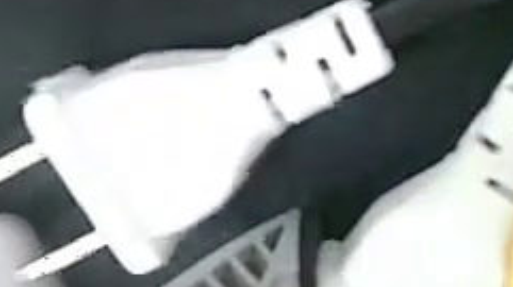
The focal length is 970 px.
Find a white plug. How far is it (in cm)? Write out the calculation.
Position in the image: (414, 283)
Opposite edges: (360, 220), (505, 276)
Size in the image = sqrt((505 - 360)^2 + (276 - 220)^2) = 155 px
True size: about 1.8 cm
Distance from the camera = focal length * true size / size in the image = 970 * 1.8 / 155 = 11.3 cm
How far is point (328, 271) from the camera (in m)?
0.116
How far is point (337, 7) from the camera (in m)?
0.110
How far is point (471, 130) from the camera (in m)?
0.113
